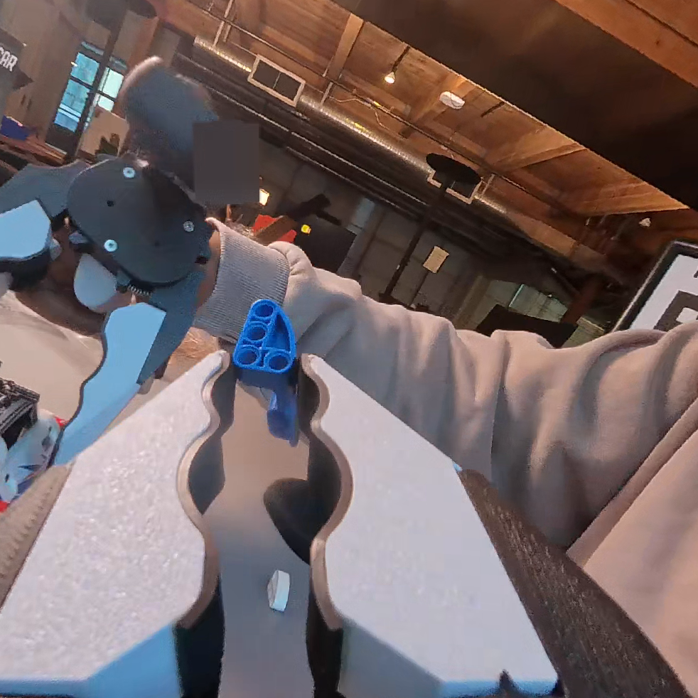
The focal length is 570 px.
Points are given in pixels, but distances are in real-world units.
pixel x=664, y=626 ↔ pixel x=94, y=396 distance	305 mm.
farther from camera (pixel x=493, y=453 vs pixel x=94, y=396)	Pixel x=493, y=453.
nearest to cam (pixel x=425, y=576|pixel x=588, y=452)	Pixel x=425, y=576.
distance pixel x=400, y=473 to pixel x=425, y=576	22 mm.
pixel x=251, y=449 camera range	560 mm.
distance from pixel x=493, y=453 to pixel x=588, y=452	64 mm.
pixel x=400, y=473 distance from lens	95 mm.
